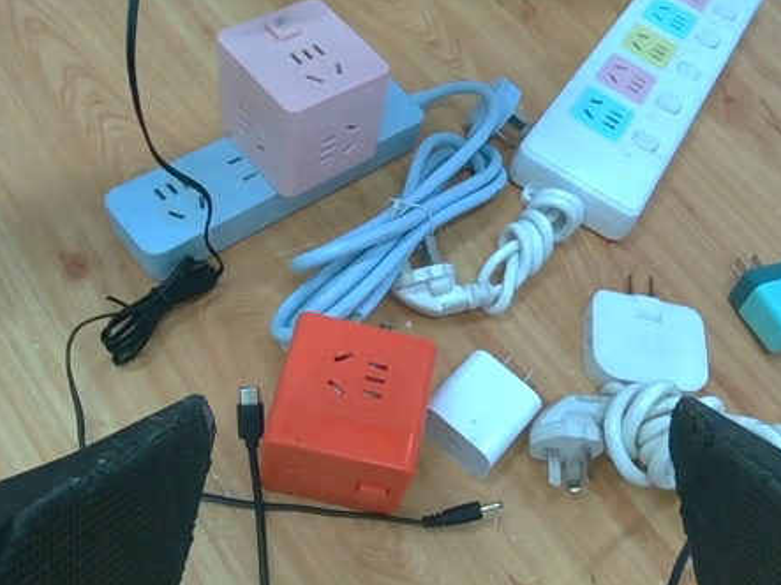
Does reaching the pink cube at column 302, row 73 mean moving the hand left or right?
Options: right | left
left
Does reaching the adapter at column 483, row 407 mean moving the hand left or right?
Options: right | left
right
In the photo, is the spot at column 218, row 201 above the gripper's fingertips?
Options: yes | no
yes
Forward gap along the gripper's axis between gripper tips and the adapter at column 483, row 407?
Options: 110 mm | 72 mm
110 mm
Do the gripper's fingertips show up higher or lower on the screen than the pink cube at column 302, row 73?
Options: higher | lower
lower
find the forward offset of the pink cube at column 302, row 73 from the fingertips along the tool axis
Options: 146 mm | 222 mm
222 mm
